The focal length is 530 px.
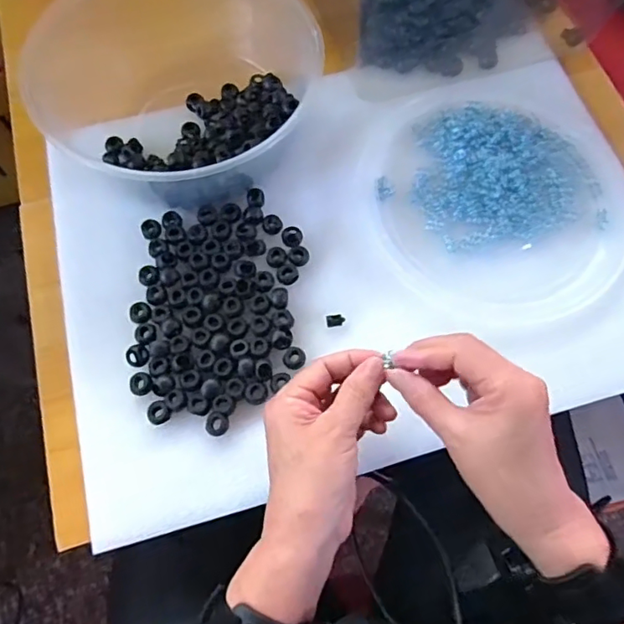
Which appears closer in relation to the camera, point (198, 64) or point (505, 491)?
point (505, 491)

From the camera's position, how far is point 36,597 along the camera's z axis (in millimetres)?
892

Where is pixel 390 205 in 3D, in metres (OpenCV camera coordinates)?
(0.074, -0.100, 0.492)

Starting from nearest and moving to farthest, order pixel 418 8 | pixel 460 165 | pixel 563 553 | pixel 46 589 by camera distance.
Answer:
pixel 563 553
pixel 460 165
pixel 418 8
pixel 46 589

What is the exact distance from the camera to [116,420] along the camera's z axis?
1.380ft

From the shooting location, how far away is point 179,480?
1.350ft

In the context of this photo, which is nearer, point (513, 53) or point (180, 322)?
point (180, 322)

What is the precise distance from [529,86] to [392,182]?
192 millimetres

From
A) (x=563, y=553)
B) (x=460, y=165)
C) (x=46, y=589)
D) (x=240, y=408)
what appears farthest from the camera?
(x=46, y=589)

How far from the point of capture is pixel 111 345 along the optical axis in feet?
1.433

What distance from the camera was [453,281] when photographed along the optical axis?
46.9 centimetres

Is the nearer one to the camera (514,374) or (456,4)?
(514,374)

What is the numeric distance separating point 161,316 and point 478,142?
33.5cm

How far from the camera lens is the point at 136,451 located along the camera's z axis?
41.4cm

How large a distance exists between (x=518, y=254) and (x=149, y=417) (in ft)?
1.136

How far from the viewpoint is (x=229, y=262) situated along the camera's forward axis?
0.464 metres

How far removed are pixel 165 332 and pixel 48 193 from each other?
0.620 feet

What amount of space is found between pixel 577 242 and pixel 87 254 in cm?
44.2

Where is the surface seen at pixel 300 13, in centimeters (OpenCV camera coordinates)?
(-1.1, -26.7, 46.3)

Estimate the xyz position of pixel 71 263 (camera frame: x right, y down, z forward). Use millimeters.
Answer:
(-216, -44, 471)

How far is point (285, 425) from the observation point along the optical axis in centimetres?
34.0

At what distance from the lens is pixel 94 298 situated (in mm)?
455

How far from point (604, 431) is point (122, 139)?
696 mm
